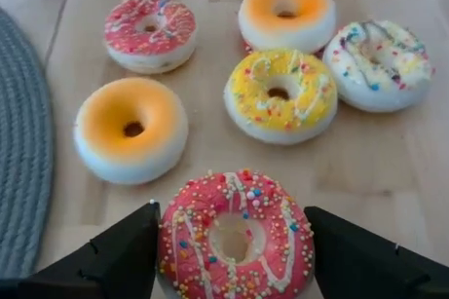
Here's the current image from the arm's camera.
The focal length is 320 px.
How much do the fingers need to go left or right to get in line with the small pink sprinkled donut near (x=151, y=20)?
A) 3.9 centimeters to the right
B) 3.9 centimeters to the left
B
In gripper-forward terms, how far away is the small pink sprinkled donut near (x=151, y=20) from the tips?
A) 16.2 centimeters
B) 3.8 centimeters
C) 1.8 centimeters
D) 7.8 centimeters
D
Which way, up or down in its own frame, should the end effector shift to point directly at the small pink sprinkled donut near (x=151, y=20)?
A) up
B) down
A
